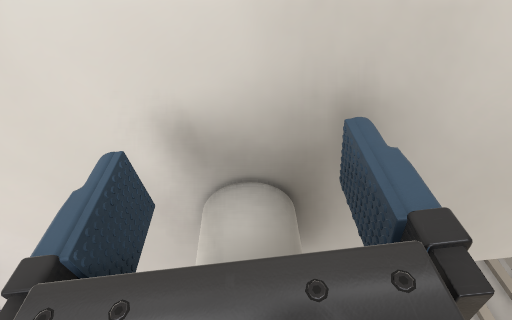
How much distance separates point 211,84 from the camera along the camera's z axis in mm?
147

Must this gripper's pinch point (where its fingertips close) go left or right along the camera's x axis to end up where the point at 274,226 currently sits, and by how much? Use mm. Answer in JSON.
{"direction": "right", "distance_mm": 19}

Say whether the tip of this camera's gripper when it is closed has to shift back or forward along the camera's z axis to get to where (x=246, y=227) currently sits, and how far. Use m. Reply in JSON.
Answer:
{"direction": "forward", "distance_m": 0.032}

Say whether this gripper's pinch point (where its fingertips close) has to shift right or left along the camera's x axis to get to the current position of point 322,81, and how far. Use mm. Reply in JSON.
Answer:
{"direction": "right", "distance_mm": 43}

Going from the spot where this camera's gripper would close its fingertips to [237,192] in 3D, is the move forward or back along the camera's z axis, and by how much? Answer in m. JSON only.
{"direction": "forward", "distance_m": 0.054}

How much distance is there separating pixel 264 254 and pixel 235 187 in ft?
0.174

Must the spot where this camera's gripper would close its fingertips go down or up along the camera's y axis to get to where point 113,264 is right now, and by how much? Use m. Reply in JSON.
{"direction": "down", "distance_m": 0.036}

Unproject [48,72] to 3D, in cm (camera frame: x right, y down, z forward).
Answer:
(-10.4, -4.4, 14.0)

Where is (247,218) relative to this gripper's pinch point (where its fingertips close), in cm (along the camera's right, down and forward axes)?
(0.3, 3.2, 3.7)

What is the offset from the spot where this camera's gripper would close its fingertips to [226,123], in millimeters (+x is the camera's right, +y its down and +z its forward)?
(-9, -25, 32)

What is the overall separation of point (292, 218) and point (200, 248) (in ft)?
0.205

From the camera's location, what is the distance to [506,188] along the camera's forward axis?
21.1 cm

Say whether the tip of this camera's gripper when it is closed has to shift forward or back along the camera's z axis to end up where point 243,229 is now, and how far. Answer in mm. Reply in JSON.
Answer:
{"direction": "forward", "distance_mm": 31}

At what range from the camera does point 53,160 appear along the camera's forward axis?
0.581ft

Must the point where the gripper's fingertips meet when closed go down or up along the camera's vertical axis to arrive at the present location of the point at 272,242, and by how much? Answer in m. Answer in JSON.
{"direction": "down", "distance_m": 0.044}

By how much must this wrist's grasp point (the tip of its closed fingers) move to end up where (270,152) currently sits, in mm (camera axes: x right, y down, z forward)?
(17, -8, 48)

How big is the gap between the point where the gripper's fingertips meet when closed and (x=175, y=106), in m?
0.055

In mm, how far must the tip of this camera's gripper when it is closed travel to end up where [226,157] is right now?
51

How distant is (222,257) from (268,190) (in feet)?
0.183

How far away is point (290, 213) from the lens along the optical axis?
0.618ft
